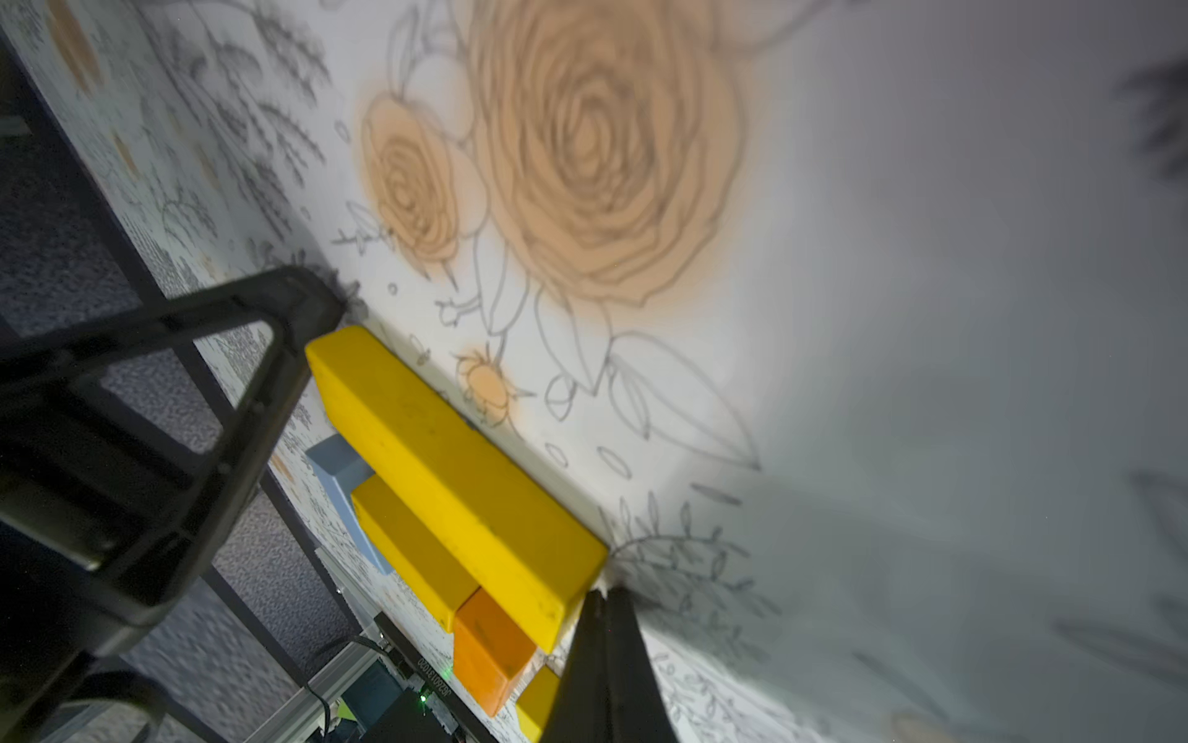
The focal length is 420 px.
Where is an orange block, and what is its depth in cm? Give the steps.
Pixel: (492, 646)
Opposite edges: (454, 617), (515, 683)
Apparent span = √((515 - 454)² + (683 - 617)²) = 90 px
Real span ≈ 2.9 cm
Distance = focal length × real span / apparent span = 420 × 2.9 / 90 = 13.5 cm
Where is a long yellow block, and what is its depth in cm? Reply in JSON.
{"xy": [509, 532], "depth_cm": 8.9}
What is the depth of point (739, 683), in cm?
8.2
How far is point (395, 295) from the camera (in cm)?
9.7
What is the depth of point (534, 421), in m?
0.084
